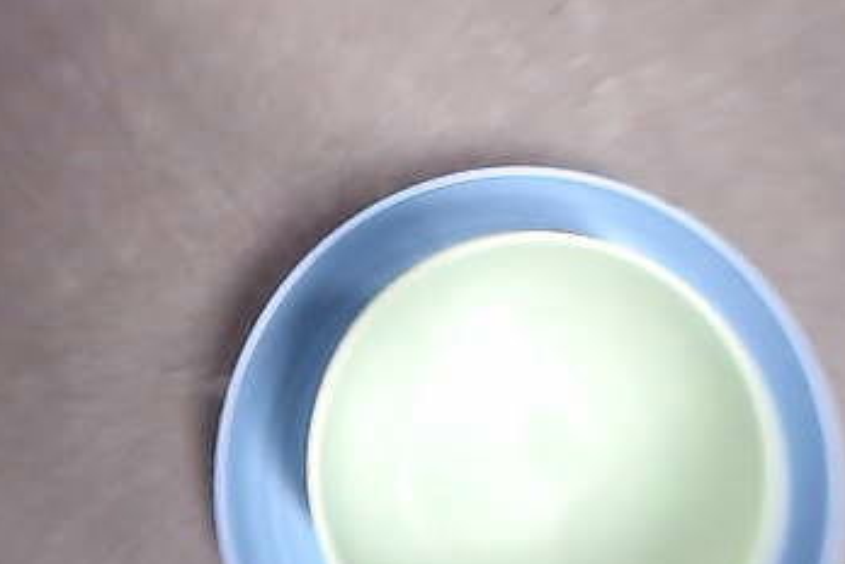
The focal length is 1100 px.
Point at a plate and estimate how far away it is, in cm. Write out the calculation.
Location: (273, 494)
Opposite edges: (214, 518), (842, 473)
Size in pixels = √((842 - 214)² + (518 - 473)²) = 630 px
Physical size ≈ 20.1 cm
Depth = focal length · physical size / size in pixels = 1100 · 20.1 / 630 = 35.1 cm
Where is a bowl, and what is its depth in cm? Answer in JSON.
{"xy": [540, 467], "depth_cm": 36.2}
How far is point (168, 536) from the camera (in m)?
0.345
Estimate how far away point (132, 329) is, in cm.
35.5
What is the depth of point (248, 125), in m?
0.373
